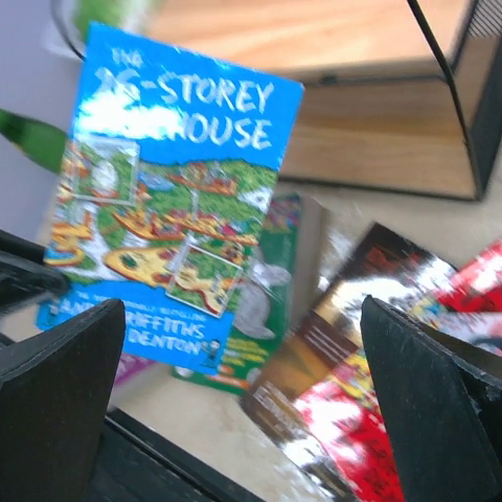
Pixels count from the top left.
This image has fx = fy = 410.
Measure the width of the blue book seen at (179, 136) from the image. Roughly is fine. 13 cm.
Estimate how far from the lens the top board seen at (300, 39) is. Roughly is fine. 26 cm.
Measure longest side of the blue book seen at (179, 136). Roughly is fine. 18 cm.
